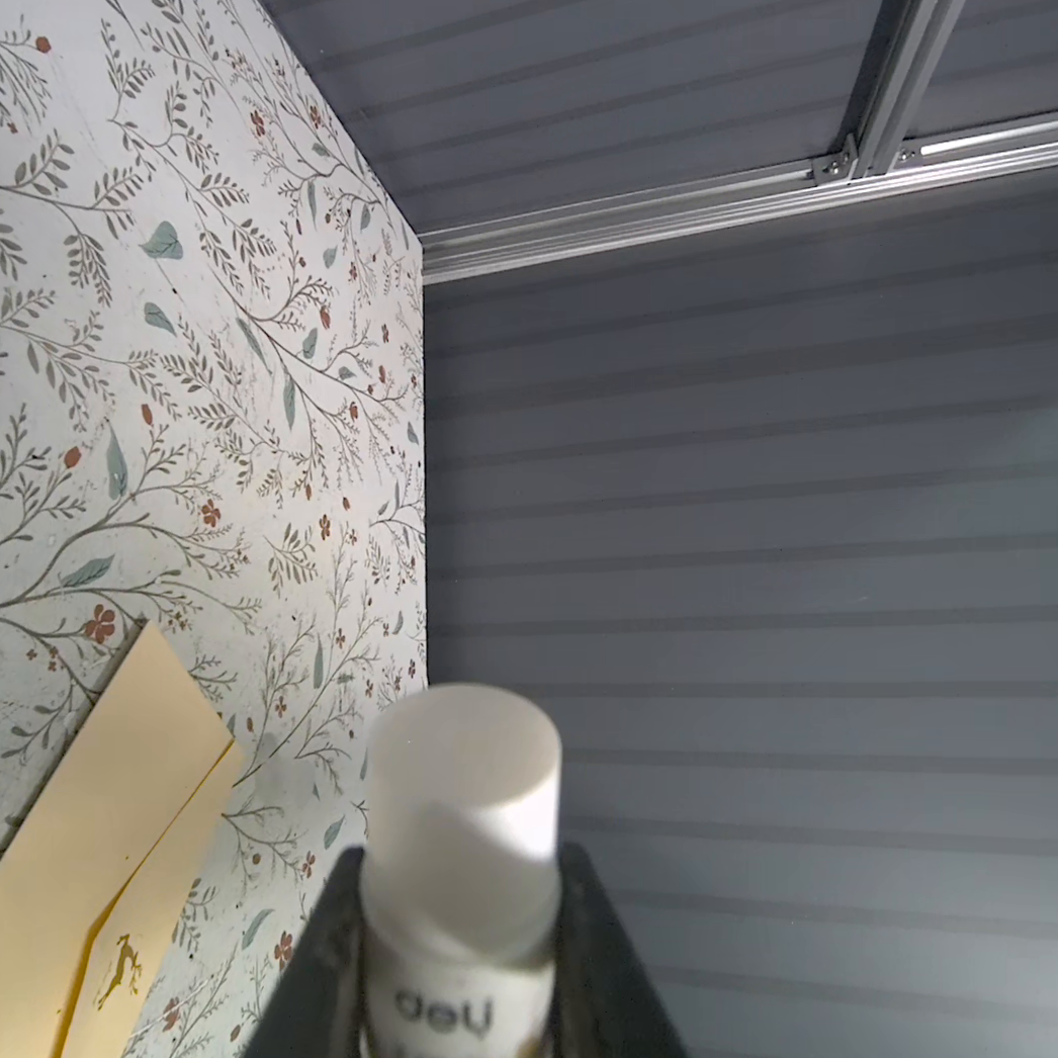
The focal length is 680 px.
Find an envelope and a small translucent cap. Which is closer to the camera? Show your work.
Envelope: pixel (15, 1030), depth ≈ 24.4 cm
Small translucent cap: pixel (460, 869), depth ≈ 7.3 cm
Depths: 7.3 < 24.4
Closer: small translucent cap
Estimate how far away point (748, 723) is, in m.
0.612
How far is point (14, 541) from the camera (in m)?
0.261
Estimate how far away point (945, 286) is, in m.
0.630
